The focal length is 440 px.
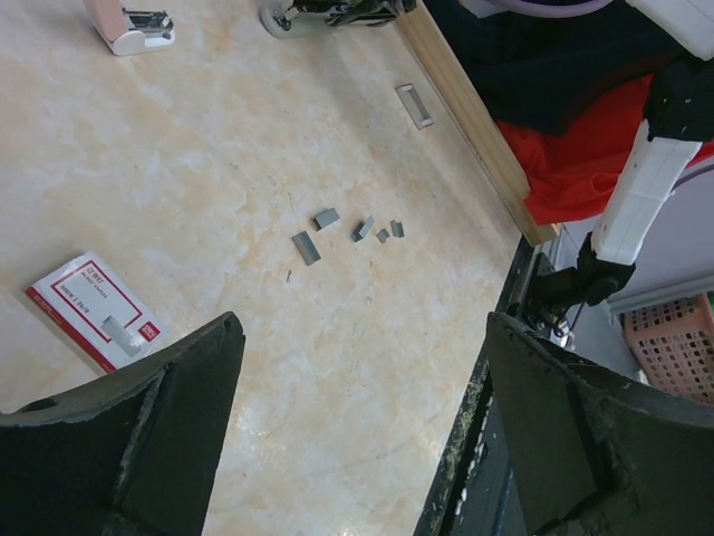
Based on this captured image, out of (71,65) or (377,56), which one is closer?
(71,65)

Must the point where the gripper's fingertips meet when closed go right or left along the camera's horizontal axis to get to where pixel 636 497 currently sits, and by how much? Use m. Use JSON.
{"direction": "right", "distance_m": 0.041}

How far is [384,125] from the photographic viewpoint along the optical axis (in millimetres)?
569

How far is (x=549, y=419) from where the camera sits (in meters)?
0.097

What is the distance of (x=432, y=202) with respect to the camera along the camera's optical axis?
592mm

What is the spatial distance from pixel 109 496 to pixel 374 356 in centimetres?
34.5

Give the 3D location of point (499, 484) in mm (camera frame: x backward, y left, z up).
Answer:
(-478, -151, -238)

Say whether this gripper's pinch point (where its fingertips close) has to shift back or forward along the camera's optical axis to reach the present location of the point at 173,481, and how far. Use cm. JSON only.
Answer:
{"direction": "back", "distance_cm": 5.4}

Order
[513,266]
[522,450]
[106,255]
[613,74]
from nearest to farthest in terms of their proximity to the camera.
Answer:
[522,450], [106,255], [613,74], [513,266]

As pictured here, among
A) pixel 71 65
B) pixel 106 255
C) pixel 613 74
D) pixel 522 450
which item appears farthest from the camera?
pixel 613 74

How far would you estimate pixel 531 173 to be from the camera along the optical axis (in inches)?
29.89

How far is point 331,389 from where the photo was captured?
0.362 meters

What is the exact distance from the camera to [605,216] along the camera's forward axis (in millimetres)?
581

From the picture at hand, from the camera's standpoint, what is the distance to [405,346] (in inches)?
17.66

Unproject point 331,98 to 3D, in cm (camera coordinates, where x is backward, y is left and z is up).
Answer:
(-50.5, 3.6, 19.7)

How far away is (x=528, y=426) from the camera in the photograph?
0.359 ft

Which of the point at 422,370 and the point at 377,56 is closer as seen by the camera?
the point at 422,370

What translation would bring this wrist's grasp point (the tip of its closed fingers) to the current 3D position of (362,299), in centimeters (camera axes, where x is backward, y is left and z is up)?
(-27.6, 0.2, -1.1)

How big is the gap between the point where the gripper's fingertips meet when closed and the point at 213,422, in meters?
0.056

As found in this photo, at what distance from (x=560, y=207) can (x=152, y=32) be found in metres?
0.614

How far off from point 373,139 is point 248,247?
258mm

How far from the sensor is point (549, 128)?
68.0 centimetres

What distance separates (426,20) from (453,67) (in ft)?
0.269

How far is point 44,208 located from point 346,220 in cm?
26.0

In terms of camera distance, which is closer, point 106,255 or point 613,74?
point 106,255

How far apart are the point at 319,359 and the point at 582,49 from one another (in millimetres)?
630

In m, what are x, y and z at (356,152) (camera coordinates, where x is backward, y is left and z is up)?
(-0.503, 0.007, 0.134)
